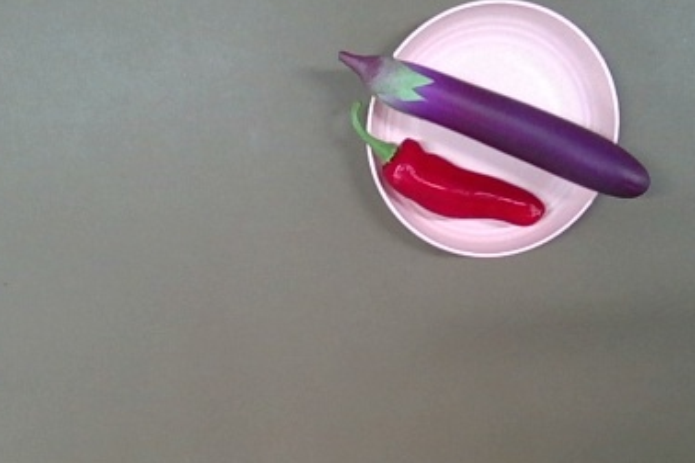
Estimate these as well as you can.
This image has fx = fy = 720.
Is the pixel column number of the red chili pepper near (456,193) lower than that of the image's centre column?
=> no
Would the purple eggplant be in the half of this photo touching the neighbouring image if the neighbour went on the right?
=> yes
